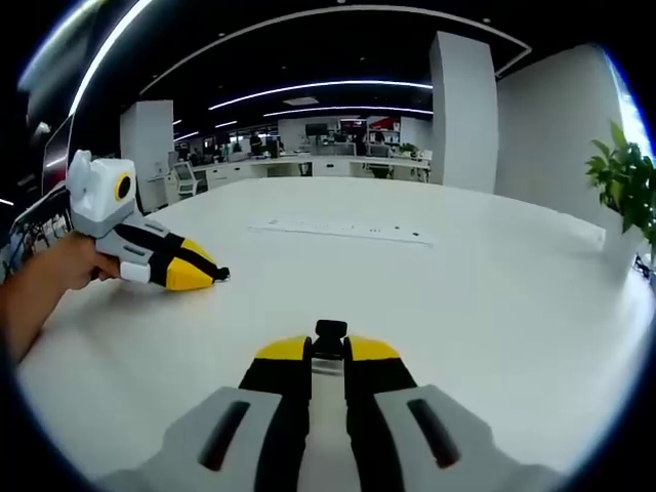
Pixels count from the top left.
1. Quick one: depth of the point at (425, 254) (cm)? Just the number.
25
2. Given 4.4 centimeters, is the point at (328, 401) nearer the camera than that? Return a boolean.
false
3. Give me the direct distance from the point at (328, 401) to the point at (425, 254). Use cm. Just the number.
21
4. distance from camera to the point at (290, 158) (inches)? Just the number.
105
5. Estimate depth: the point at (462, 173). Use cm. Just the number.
190
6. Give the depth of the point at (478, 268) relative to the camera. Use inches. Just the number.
8
